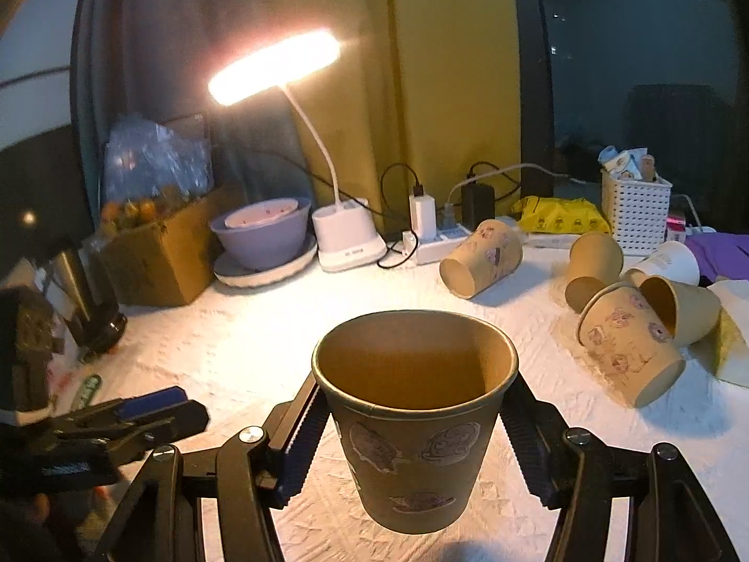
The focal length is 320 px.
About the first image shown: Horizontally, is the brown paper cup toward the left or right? Right.
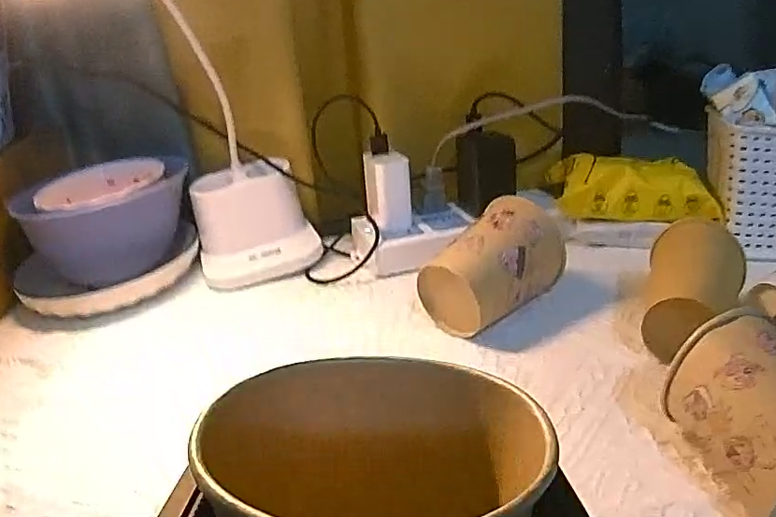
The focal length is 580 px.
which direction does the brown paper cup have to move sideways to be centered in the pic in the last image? Left.
